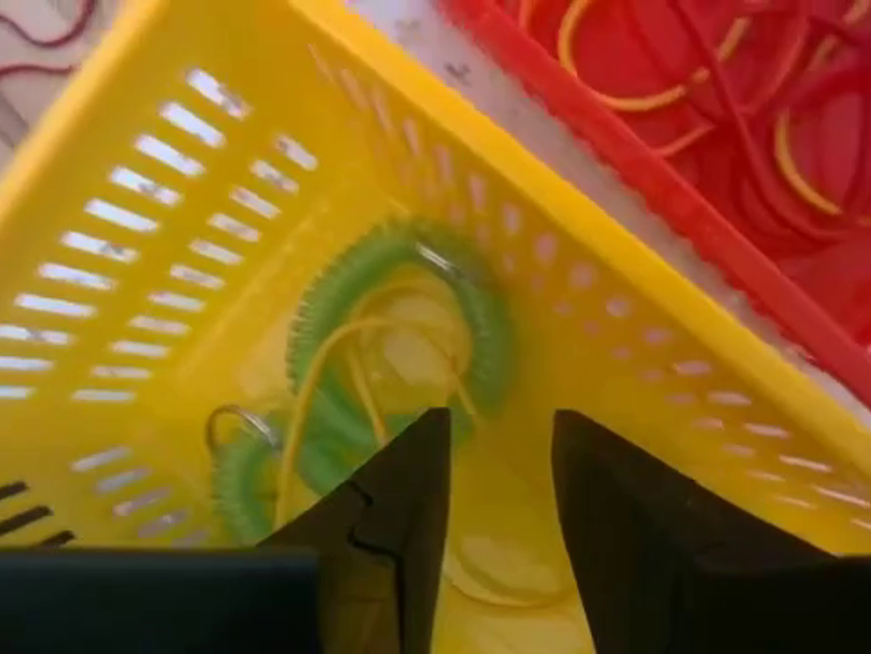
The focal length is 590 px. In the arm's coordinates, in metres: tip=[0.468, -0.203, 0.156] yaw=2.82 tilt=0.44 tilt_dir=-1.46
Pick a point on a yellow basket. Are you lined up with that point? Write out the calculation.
Yellow basket: at (153, 218)
Spot straight below the gripper: (520, 421)
Error right in the picture ≈ -0.071 m
Error up in the picture ≈ 0.042 m
Picture right, in the arm's axes = (cos(yaw), sin(yaw)) = (cos(2.82), sin(2.82)) = (-0.949, 0.316)
Picture up, in the arm's axes = (-sin(yaw), cos(yaw)) = (-0.316, -0.949)
Move = error right × picture right + error up × picture up = -0.071 × (-0.949, 0.316) + 0.042 × (-0.316, -0.949) = (0.054, -0.062) m
Target = tip + move = (0.468, -0.203) + (0.054, -0.062) = (0.522, -0.265) m
Length of the move = √(0.054² + (-0.062)²) = 0.082 m
Lined up (within 0.02 m)? 0.082 ≥ 0.02, so no
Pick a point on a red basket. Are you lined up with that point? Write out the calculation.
Red basket: at (824, 200)
Spot straight below the gripper: (520, 421)
Error right in the picture ≈ 0.063 m
Error up in the picture ≈ 0.046 m
Picture right, in the arm's axes = (cos(yaw), sin(yaw)) = (cos(2.82), sin(2.82)) = (-0.949, 0.316)
Picture up, in the arm's axes = (-sin(yaw), cos(yaw)) = (-0.316, -0.949)
Move = error right × picture right + error up × picture up = 0.063 × (-0.949, 0.316) + 0.046 × (-0.316, -0.949) = (-0.074, -0.024) m
Target = tip + move = (0.468, -0.203) + (-0.074, -0.024) = (0.394, -0.227) m
Length of the move = √((-0.074)² + (-0.024)²) = 0.078 m
Lined up (within 0.02 m)? 0.078 ≥ 0.02, so no
